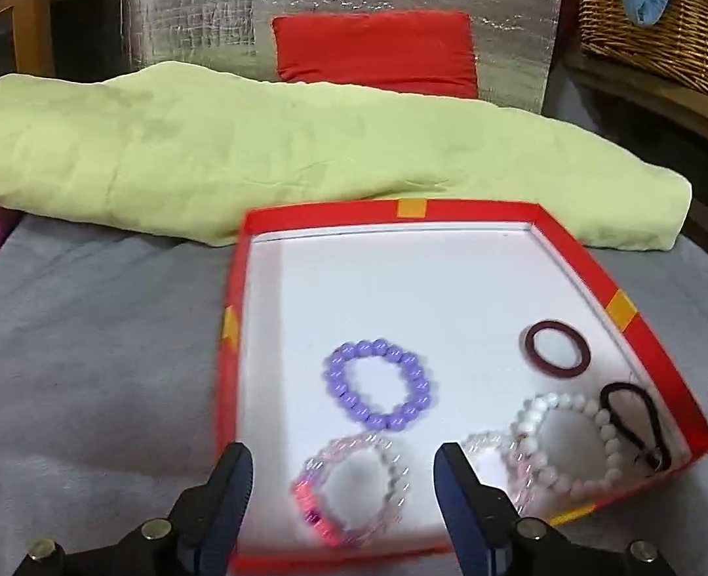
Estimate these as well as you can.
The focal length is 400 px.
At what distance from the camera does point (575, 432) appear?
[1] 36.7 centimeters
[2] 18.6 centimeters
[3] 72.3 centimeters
[2]
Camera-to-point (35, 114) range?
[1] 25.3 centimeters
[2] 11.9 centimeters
[1]
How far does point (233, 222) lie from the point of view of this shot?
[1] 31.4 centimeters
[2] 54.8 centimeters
[1]
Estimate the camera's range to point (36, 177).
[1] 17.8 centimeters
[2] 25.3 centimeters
[2]
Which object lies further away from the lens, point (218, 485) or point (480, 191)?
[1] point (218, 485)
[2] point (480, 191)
[2]
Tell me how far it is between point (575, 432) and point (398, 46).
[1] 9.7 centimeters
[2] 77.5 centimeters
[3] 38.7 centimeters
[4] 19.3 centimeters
[2]
